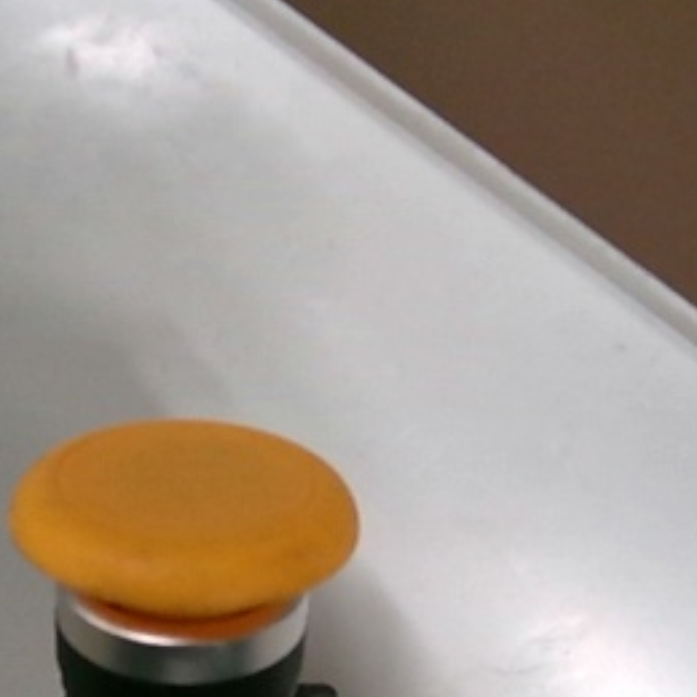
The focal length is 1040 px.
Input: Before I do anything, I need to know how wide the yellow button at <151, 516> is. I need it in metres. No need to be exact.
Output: 0.04 meters
